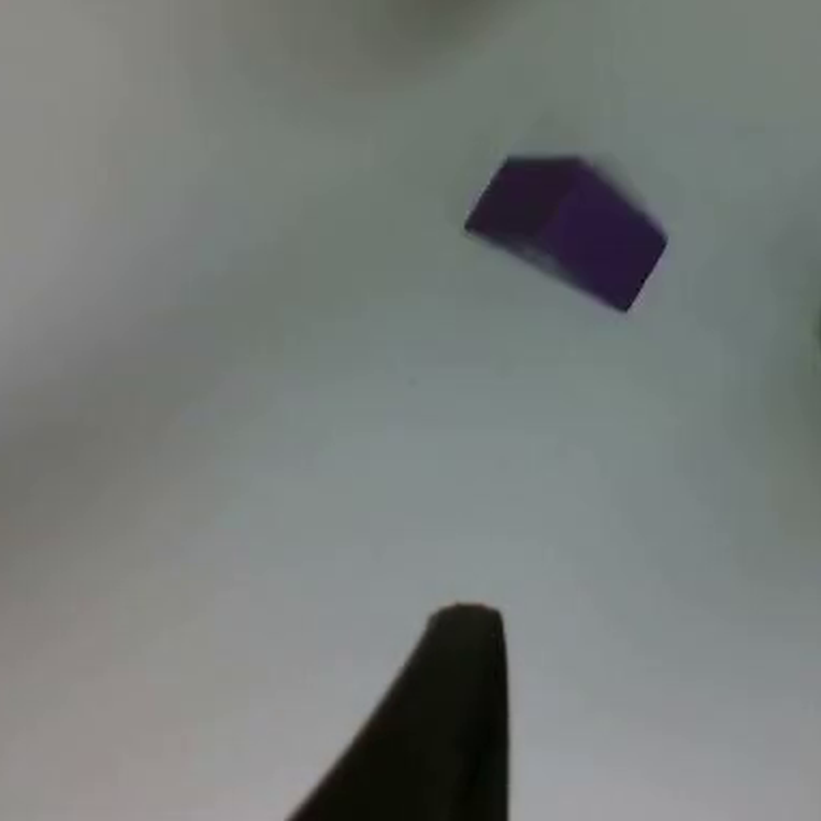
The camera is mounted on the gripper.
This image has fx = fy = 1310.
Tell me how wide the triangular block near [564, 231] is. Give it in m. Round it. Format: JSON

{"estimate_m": 0.03}

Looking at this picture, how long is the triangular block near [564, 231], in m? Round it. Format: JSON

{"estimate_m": 0.06}

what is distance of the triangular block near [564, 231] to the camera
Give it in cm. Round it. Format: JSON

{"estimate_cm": 37}

